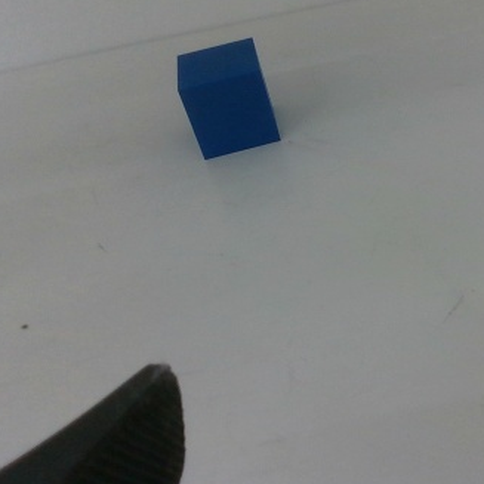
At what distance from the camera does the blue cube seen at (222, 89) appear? 40.8 centimeters.
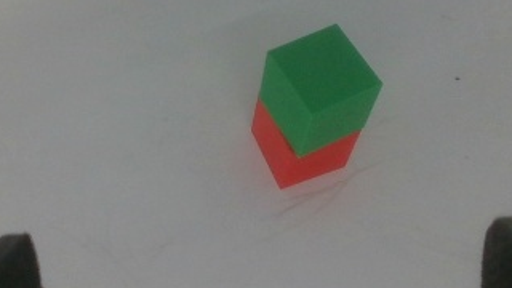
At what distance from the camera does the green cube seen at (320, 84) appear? 40.6 centimeters.
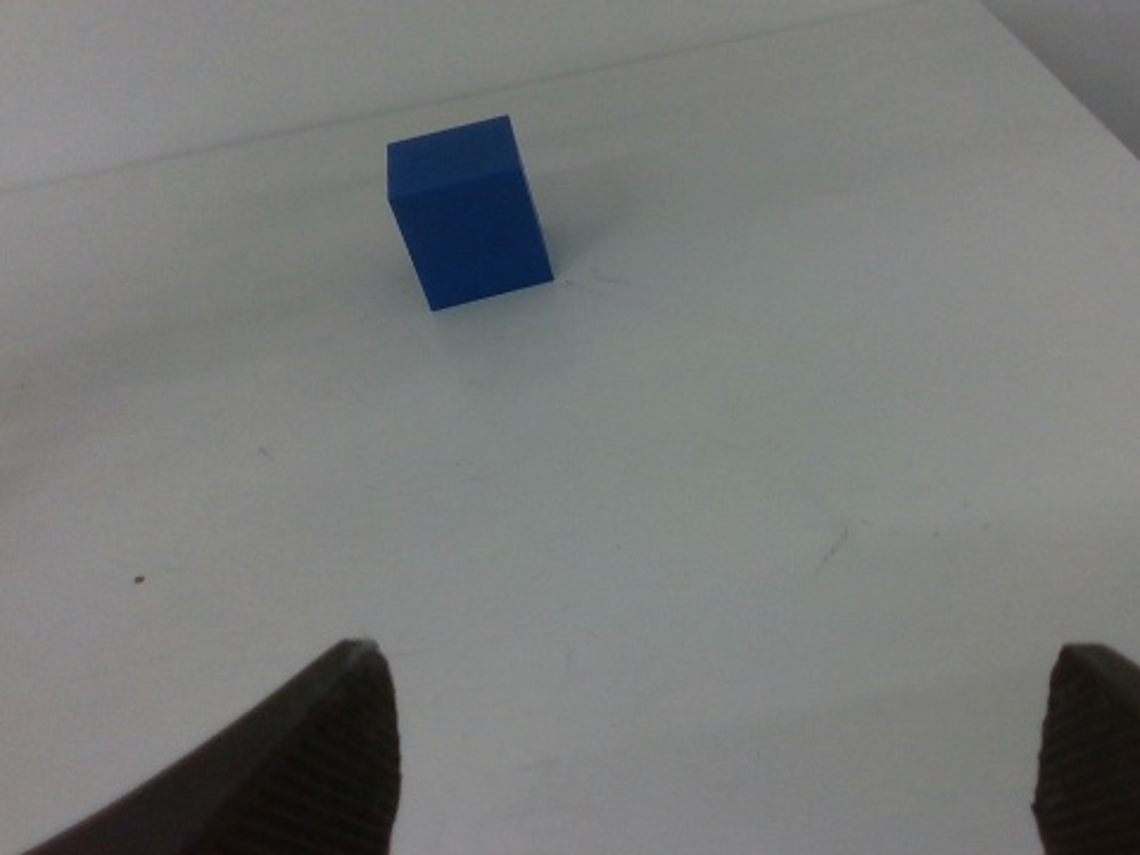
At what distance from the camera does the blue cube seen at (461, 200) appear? 40.8 centimeters.
